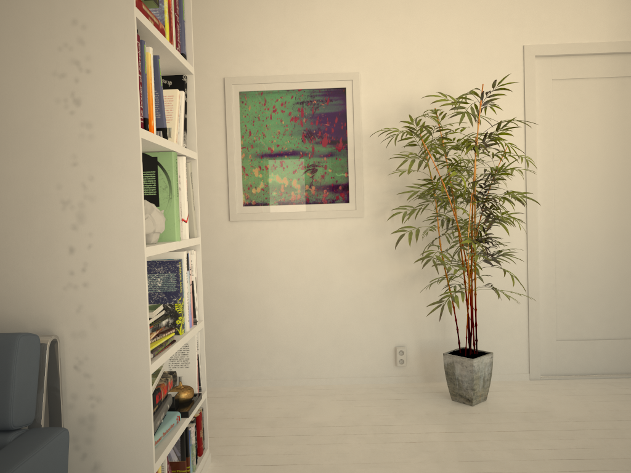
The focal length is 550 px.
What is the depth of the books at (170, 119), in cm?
212.6
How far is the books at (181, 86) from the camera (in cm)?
225.6
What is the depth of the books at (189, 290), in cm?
218.9
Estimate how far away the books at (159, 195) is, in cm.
200.0
